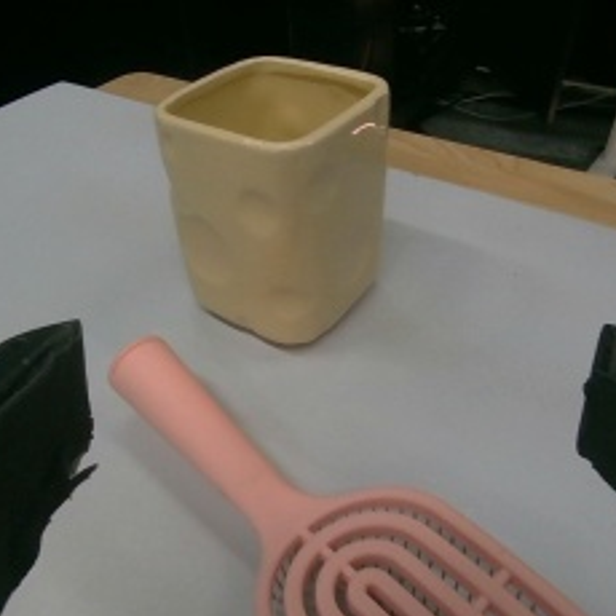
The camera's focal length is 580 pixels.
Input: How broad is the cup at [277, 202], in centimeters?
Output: about 9.8 centimeters
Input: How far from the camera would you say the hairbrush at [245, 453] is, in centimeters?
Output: about 21.7 centimeters
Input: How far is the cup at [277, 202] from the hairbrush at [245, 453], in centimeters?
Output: about 9.7 centimeters
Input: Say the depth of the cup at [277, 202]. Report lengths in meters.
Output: about 0.227 meters
